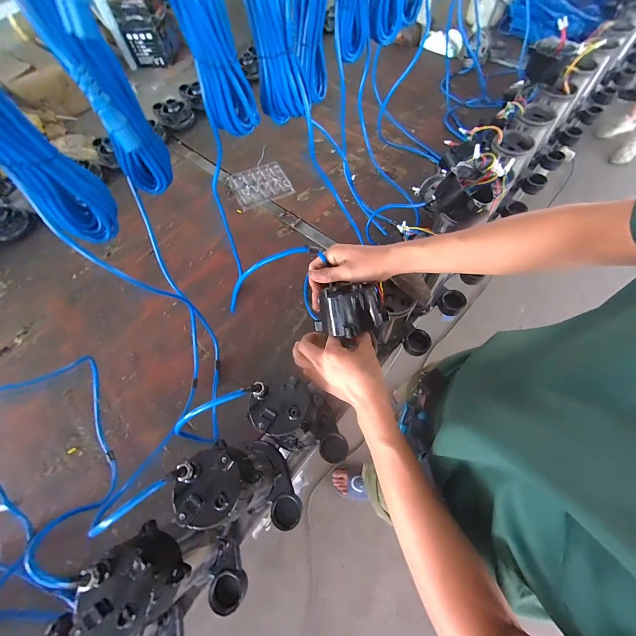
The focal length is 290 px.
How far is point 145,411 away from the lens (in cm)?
63.8

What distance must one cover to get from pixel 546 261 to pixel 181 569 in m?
0.611

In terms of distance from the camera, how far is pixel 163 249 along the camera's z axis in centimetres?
81.8

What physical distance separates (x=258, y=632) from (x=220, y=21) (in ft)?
5.528

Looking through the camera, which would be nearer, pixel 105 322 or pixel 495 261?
pixel 495 261

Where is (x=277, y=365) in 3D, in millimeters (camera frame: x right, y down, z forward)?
(-93, 109, 654)

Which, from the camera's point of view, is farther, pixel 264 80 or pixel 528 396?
pixel 264 80

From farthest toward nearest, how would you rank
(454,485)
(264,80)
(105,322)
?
(105,322), (264,80), (454,485)

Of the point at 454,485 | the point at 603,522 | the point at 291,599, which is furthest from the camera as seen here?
the point at 291,599

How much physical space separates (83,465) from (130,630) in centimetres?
40.8

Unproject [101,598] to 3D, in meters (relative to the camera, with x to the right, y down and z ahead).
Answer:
(-0.237, 0.308, 0.315)

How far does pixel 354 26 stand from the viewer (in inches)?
22.38

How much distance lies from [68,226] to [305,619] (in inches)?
58.03

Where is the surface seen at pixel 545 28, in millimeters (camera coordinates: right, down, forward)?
(993, -1261, 1251)

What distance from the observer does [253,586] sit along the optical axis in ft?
3.640

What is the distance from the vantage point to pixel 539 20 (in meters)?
1.246

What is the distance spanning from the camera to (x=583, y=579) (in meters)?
0.204

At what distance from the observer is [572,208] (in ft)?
1.158

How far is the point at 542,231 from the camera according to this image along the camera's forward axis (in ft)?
1.189

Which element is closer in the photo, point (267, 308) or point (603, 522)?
point (603, 522)

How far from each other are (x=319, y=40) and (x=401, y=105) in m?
0.759

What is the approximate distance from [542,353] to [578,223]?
0.172 m

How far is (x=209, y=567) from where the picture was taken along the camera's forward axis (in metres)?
0.489
